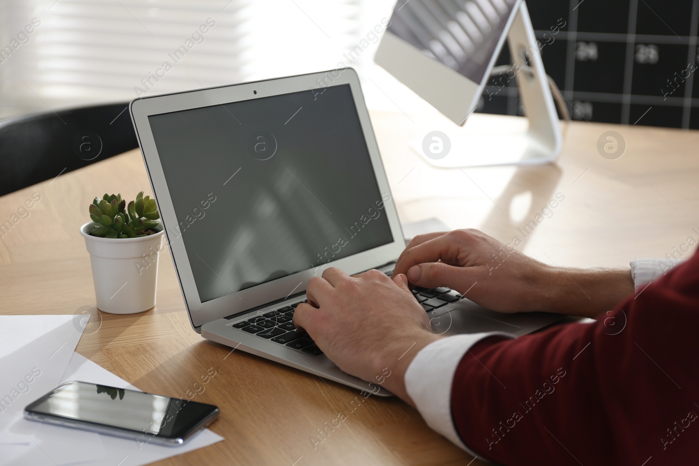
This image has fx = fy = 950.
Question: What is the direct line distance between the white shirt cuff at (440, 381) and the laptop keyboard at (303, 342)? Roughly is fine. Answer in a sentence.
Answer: In the real scene, the white shirt cuff at (440, 381) and the laptop keyboard at (303, 342) are separated by 139 mm, point to point.

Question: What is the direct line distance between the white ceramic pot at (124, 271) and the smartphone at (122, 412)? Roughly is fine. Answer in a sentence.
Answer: In the real scene, the white ceramic pot at (124, 271) and the smartphone at (122, 412) are separated by 186 mm, point to point.

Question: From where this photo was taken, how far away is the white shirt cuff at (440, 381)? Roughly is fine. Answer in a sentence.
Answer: In camera coordinates, the white shirt cuff at (440, 381) has a depth of 669 mm.

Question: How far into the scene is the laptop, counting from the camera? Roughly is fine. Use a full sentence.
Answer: The camera's distance to the laptop comes out to 861 mm.

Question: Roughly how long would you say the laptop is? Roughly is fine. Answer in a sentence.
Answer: The estimate for the length of the laptop is 387 mm.

